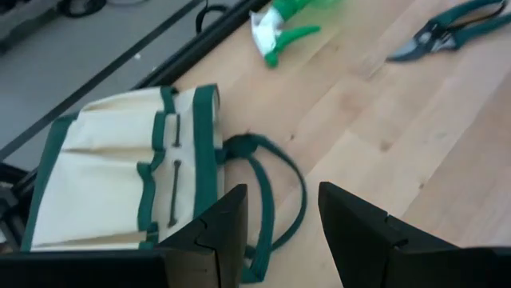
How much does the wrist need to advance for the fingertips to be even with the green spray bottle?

10.0 in.

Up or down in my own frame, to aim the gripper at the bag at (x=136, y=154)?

Down.

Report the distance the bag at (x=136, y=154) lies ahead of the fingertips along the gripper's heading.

4.2 in.

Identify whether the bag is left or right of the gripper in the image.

Left.

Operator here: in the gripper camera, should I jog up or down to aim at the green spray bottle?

Up.

